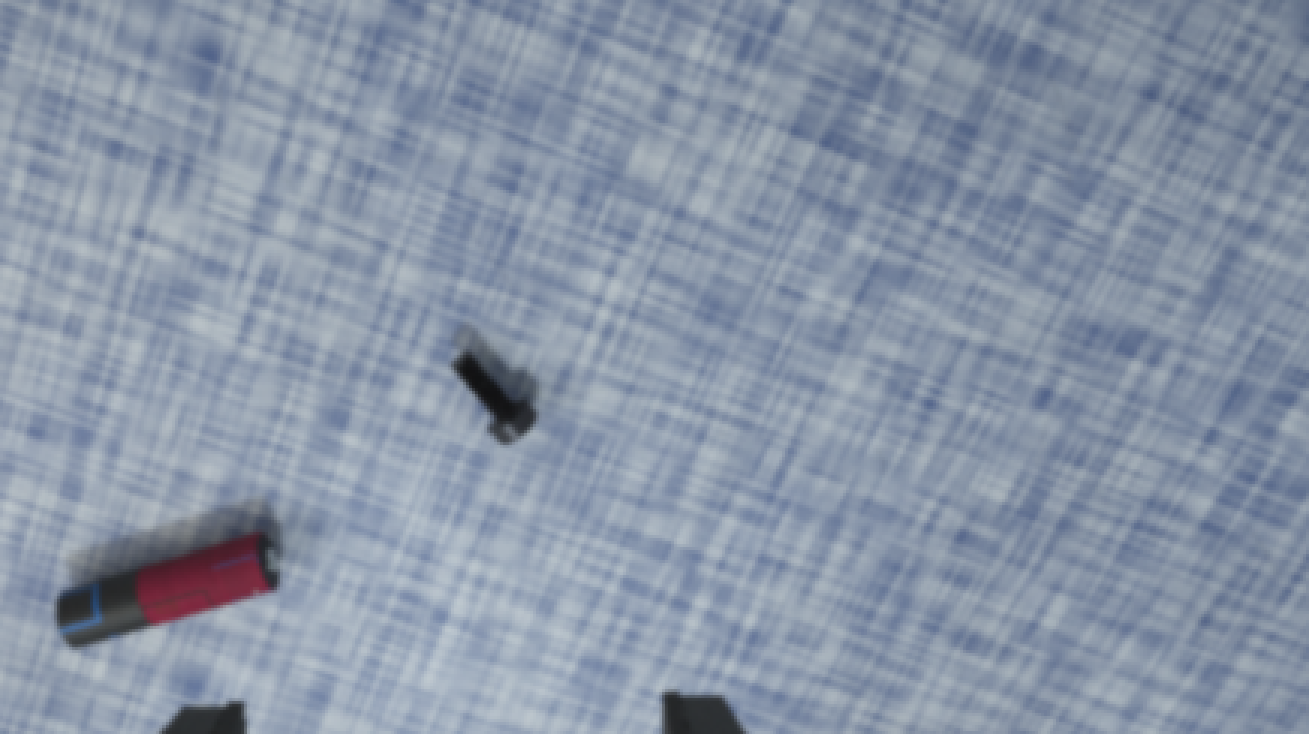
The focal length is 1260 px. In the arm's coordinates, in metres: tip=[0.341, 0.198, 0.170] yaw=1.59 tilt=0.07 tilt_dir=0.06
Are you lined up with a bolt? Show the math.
Bolt: at (495, 401)
Going straight down, the gripper lands at: (479, 394)
Error right in the picture ~ 0.003 m
Error up in the picture ~ -0.001 m
Picture right, in the arm's axes = (cos(yaw), sin(yaw)) = (cos(1.59), sin(1.59)) = (-0.019, 1.000)
Picture up, in the arm's axes = (-sin(yaw), cos(yaw)) = (-1.000, -0.019)
Move = error right * picture right + error up * picture up = 0.003 * (-0.019, 1.000) + (-0.001) * (-1.000, -0.019) = (0.001, 0.003) m
Goal = tip + move = (0.341, 0.198) + (0.001, 0.003) = (0.342, 0.201) m
Length of the move = sqrt(0.001**2 + 0.003**2) = 0.003 m
Lined up (within 0.02 m)? 0.003 < 0.02, so yes
